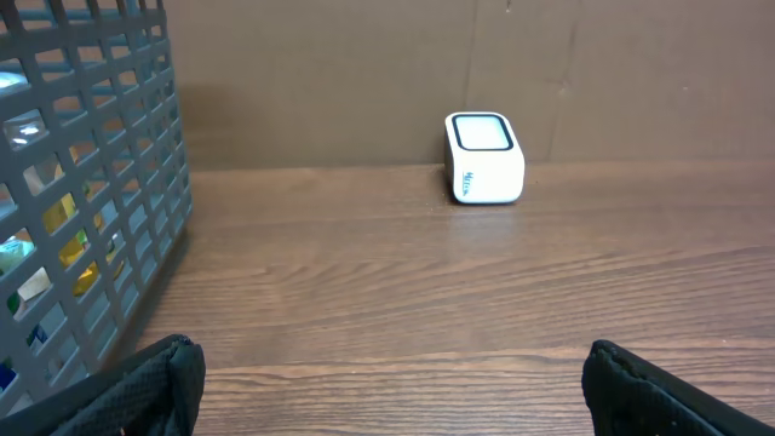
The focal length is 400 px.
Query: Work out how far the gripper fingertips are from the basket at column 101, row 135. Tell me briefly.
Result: Approximately 0.245 m.
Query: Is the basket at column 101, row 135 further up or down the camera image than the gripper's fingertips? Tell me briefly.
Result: In the camera image, the basket at column 101, row 135 appears further up.
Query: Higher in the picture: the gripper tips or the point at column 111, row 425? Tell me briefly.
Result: The gripper tips are higher in the picture.
